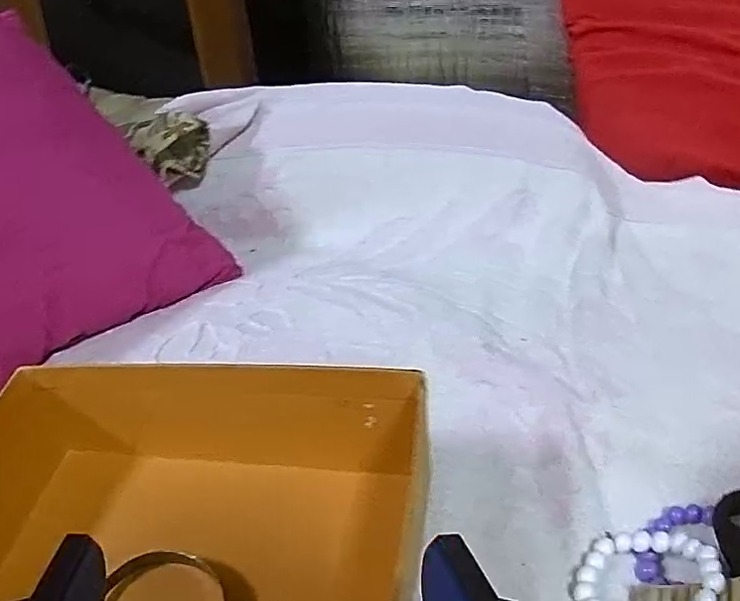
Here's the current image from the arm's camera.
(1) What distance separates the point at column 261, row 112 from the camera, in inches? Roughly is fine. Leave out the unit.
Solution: 24
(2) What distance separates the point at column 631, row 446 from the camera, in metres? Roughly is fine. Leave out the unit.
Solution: 0.28
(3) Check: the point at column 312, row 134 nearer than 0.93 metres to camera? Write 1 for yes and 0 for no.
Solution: 1
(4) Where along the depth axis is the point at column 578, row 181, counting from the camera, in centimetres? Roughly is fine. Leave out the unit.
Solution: 53
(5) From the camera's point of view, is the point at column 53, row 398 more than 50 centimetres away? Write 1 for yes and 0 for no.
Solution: 0
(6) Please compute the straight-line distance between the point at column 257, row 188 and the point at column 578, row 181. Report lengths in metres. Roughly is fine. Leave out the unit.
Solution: 0.30
